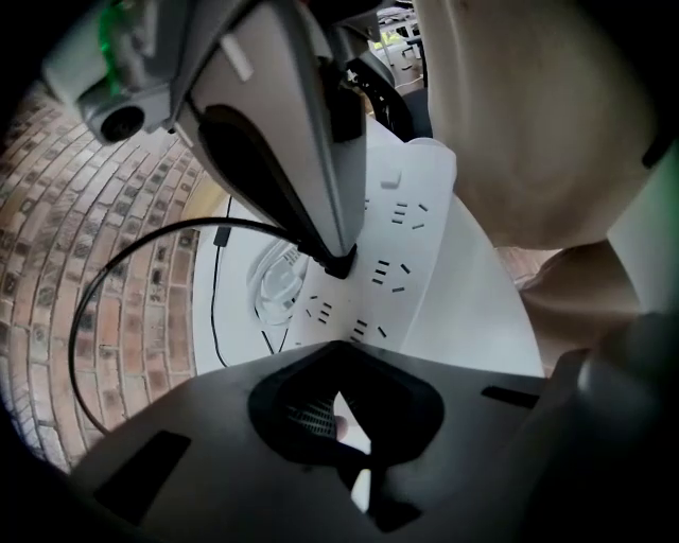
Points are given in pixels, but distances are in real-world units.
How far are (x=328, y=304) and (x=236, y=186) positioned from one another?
0.300 ft

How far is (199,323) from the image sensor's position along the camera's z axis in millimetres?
308

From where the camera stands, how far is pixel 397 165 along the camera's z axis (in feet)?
0.345

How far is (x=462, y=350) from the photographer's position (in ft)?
0.284

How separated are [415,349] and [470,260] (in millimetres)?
76

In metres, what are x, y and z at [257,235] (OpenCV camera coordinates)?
(-0.133, -0.048, 0.239)

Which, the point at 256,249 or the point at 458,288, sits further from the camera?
the point at 256,249

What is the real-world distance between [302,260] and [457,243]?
12.9 centimetres

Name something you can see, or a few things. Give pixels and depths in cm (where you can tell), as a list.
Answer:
- black plug (335, 260)
- white power strip (410, 264): 8.9 cm

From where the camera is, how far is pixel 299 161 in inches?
1.61

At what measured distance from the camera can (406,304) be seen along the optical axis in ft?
0.280

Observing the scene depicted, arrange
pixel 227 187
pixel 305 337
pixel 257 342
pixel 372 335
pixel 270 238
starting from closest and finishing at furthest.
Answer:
1. pixel 227 187
2. pixel 372 335
3. pixel 305 337
4. pixel 257 342
5. pixel 270 238

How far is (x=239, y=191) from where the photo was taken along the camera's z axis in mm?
70

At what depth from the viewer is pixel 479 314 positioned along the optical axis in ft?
0.284

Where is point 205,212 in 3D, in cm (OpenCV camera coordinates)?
(-43.3, -17.2, 41.3)

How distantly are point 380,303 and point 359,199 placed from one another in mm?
60

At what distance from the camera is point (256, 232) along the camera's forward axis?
9.57 inches

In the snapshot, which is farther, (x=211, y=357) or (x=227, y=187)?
(x=211, y=357)
